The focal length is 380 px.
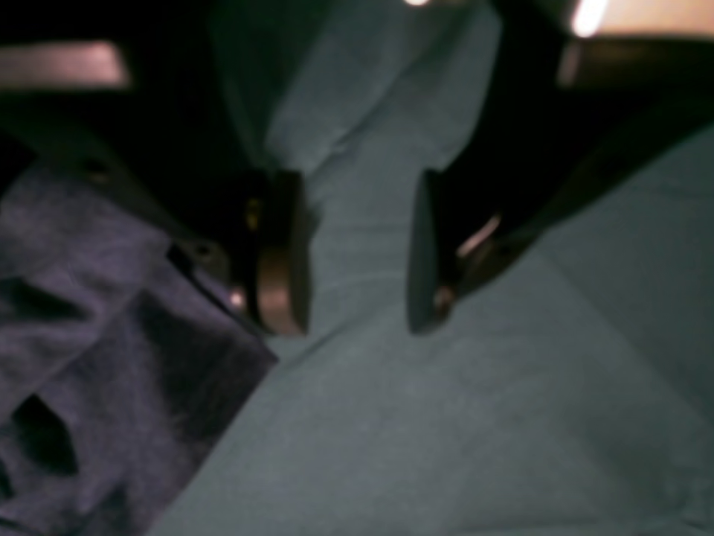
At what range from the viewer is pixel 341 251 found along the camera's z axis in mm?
190

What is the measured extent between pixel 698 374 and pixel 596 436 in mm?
57

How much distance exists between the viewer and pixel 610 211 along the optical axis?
0.188 meters

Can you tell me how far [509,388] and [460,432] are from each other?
0.109 ft

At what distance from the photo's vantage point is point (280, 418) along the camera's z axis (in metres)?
0.198

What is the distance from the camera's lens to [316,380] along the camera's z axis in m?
0.197

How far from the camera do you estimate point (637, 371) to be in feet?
0.639

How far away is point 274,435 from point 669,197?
0.222 meters

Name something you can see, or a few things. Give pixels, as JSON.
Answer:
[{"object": "T-shirt", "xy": [25, 336]}]

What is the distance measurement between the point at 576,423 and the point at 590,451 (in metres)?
0.016

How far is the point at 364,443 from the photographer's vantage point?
0.654 ft

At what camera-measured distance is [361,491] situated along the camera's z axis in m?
0.201

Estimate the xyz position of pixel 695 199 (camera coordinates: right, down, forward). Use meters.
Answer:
(0.157, -0.032, 0.188)

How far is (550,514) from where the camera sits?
201 millimetres

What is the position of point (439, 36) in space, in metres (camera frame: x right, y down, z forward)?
(0.038, -0.106, 0.181)
